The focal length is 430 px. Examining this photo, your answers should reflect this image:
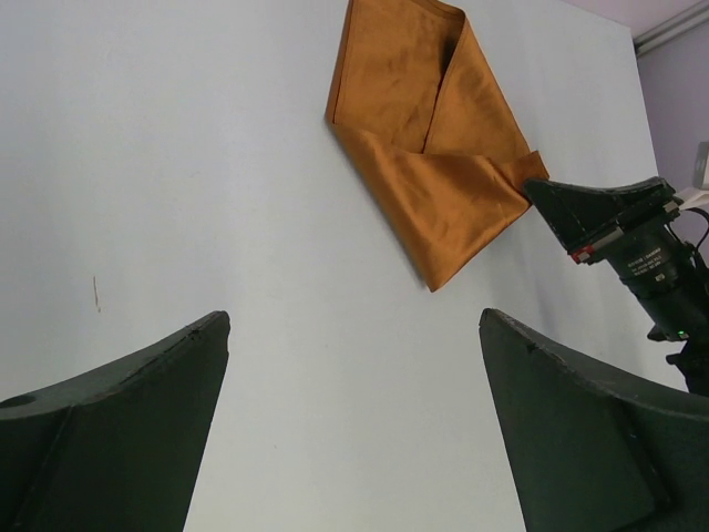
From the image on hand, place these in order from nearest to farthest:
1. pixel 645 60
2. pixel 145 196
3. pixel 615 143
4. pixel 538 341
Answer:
pixel 538 341, pixel 145 196, pixel 615 143, pixel 645 60

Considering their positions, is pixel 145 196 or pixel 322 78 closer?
pixel 145 196

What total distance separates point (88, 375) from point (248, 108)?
0.332 metres

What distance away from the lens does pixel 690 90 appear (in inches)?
30.14

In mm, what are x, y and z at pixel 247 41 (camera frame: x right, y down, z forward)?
(-99, -205, 386)

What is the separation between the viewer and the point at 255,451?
345 millimetres

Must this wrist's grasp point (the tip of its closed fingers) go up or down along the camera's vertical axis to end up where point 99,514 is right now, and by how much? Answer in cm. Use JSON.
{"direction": "down", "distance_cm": 2.7}

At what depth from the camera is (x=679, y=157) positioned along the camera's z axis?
0.786m

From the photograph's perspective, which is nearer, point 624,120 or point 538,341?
point 538,341

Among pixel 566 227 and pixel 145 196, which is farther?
pixel 566 227

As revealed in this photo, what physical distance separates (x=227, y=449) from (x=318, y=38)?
1.260 ft

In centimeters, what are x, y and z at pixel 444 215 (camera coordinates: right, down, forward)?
(9.4, -5.9, 47.1)

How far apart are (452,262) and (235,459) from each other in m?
0.282

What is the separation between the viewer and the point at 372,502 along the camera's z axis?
39.3cm

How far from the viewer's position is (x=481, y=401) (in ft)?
1.558

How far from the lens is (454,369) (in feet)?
1.512

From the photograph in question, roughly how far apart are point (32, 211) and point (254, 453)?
238mm

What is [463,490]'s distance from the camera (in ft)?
1.469

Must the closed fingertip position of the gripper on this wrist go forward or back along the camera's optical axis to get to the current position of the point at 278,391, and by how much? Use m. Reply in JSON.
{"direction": "forward", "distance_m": 0.212}

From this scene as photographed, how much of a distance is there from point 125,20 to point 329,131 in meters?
0.185

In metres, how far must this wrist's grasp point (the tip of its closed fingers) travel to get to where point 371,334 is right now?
0.269

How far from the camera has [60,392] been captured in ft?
0.265

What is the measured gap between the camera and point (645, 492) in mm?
66

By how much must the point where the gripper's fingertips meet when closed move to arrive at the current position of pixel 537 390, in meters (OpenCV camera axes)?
(0.045, 0.011, -0.046)

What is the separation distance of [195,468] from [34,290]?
24.0 cm

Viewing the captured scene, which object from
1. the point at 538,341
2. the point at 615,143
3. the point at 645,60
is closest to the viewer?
the point at 538,341

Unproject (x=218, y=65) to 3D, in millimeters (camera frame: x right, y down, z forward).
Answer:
(-120, -175, 369)
